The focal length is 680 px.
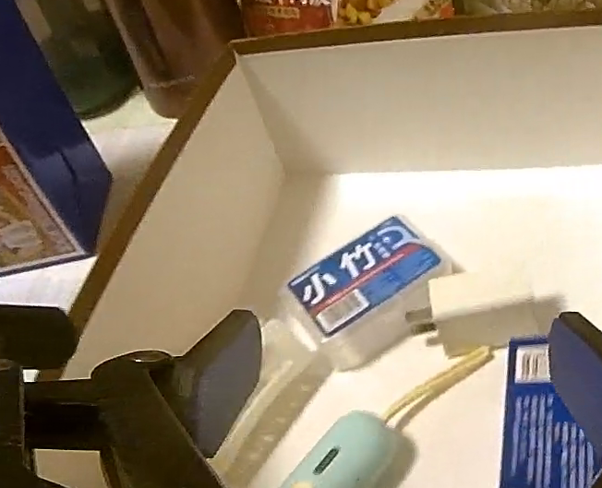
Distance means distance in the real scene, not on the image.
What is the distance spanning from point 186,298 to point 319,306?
73mm

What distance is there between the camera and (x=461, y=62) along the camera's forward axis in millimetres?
381

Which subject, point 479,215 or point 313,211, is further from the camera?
point 313,211

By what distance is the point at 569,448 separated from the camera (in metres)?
0.238

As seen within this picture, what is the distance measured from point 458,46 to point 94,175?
308mm

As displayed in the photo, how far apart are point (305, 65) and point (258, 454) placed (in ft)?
0.747

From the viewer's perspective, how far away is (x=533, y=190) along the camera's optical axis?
0.416 m

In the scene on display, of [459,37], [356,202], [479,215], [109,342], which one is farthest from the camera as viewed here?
[356,202]

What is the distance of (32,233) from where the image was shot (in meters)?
0.489

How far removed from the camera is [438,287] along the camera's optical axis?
0.340m

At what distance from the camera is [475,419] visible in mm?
330

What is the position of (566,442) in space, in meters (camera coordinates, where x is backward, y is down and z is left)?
(-0.240, 0.077, -0.097)

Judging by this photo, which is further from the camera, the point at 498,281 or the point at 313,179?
the point at 313,179

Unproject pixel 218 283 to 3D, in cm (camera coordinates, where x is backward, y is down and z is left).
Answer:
(-40.8, 2.4, 4.9)

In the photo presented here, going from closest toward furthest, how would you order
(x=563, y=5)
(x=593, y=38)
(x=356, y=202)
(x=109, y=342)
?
(x=109, y=342) < (x=593, y=38) < (x=356, y=202) < (x=563, y=5)

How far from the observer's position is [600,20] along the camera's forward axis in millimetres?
334

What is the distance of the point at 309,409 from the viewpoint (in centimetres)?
36.4

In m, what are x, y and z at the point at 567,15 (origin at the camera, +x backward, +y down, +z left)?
(-0.340, -0.123, -0.143)

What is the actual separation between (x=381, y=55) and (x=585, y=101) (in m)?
0.124

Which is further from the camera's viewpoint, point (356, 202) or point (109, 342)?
point (356, 202)

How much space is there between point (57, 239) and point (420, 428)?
30.0cm

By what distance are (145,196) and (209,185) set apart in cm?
5.9

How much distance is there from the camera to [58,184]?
480 mm
